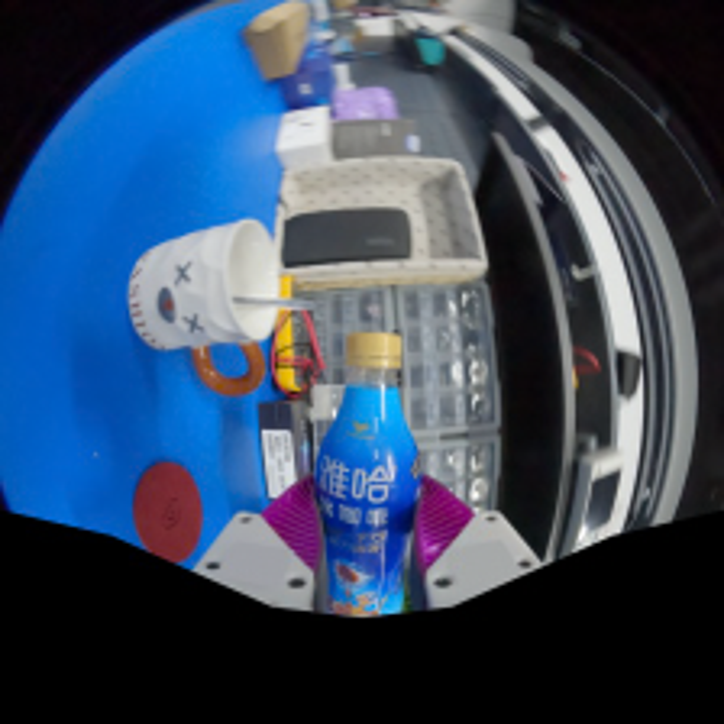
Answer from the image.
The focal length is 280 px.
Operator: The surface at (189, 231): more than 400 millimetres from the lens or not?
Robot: No.
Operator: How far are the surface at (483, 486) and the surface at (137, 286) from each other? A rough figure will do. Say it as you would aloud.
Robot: Five hundred sixty-seven millimetres.
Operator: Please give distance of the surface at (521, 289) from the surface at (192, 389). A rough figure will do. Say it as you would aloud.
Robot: Five hundred thirty-nine millimetres.
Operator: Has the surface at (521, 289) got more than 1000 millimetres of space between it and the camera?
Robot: No.
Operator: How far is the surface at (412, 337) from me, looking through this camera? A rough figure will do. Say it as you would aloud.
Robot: Five hundred one millimetres.
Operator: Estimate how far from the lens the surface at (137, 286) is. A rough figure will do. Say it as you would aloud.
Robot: One hundred thirty-four millimetres.
